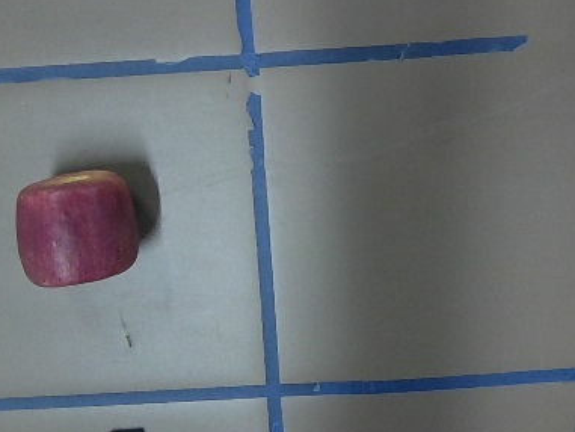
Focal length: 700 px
Set the gripper width for the red apple located at [79, 237]: how wide is it? (in cm) Number only. 7.1
Tell me the distance from the viewpoint to the red apple located at [79, 237]. (in cm) Number only. 42.3
